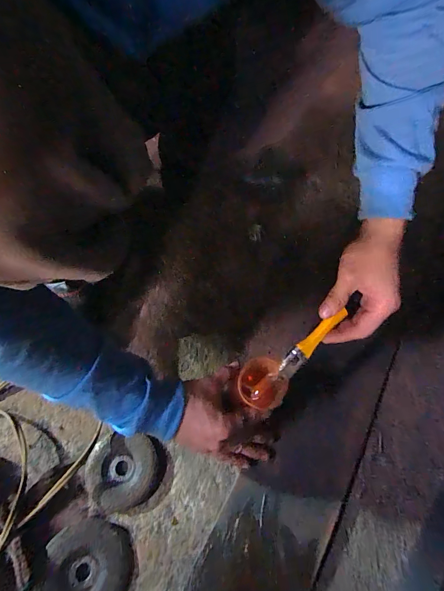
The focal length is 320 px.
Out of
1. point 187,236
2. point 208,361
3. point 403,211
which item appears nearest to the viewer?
point 403,211

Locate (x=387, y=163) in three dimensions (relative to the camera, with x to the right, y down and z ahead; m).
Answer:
(0.165, -0.132, 0.312)

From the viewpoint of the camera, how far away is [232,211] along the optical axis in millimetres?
543

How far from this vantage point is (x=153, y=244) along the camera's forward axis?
1.686ft

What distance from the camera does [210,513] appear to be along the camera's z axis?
40.0cm

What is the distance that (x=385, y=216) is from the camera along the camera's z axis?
1.053ft

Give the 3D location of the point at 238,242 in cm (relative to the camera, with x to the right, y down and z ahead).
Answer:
(2.8, -9.2, 54.3)

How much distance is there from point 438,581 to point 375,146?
484mm

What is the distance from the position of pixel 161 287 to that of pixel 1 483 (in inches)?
12.12

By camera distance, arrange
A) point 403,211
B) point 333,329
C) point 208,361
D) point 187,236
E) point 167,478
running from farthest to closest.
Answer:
point 187,236
point 208,361
point 167,478
point 333,329
point 403,211

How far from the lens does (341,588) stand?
377 mm

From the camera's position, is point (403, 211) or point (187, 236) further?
point (187, 236)

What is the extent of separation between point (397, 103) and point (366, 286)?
6.94 inches

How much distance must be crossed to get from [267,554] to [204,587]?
0.076 metres

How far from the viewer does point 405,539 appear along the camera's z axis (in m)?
0.393

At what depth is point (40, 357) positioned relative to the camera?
0.306 meters

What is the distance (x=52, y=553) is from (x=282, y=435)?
287 mm

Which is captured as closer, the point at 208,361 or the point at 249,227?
the point at 208,361

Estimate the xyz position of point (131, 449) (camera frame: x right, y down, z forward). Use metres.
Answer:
(-0.113, 0.192, 0.417)

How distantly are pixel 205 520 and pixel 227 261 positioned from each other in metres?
0.353

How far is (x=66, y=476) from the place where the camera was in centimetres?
38.6

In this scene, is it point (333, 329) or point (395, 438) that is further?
point (395, 438)

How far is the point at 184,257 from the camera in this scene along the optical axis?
519 mm
